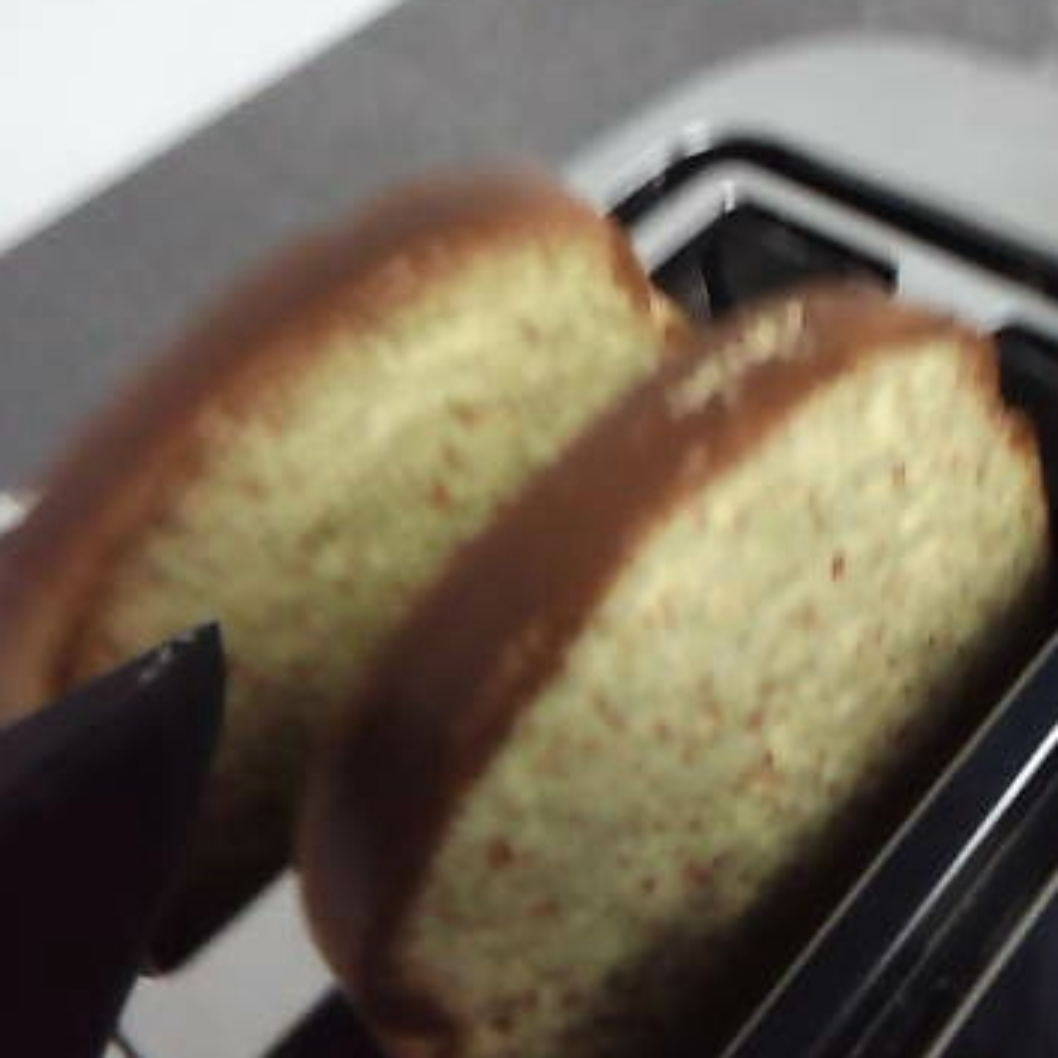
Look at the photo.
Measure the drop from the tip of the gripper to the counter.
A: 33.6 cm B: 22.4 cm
B

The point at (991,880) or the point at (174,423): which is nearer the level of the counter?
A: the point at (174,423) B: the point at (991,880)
B

